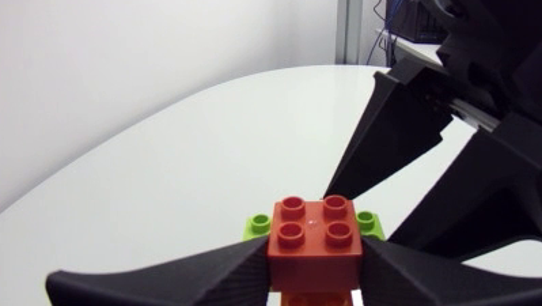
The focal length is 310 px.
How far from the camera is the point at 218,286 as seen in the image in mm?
56

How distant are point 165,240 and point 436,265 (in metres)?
0.346

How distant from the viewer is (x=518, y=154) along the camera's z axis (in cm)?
6.9

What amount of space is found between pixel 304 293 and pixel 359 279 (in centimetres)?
2.6

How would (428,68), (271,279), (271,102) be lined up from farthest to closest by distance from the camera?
(271,102) > (428,68) > (271,279)

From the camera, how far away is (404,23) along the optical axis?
44.16 inches

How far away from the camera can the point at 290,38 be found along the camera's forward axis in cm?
100.6

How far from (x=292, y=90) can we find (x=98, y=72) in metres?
0.435

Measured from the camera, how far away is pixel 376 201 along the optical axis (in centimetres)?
37.9

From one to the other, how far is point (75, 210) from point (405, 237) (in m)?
0.468

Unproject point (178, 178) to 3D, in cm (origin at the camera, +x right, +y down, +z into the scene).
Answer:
(-14.0, 3.8, 45.2)

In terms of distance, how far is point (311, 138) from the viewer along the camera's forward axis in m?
0.523

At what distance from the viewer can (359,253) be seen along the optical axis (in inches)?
3.71

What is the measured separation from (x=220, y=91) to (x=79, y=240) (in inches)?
19.06

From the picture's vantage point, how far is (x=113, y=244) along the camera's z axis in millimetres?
347

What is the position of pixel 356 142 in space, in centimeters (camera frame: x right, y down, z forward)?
(4.5, -0.6, 16.0)

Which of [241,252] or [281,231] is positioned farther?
[281,231]

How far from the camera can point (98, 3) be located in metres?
0.475

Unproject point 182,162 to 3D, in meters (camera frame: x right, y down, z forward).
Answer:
(-0.145, 0.015, 0.490)

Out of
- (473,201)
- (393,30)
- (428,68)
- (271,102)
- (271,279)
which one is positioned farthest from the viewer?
(393,30)

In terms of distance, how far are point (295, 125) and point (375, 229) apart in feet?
1.476

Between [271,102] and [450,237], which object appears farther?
[271,102]

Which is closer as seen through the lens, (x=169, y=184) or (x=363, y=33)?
(x=169, y=184)
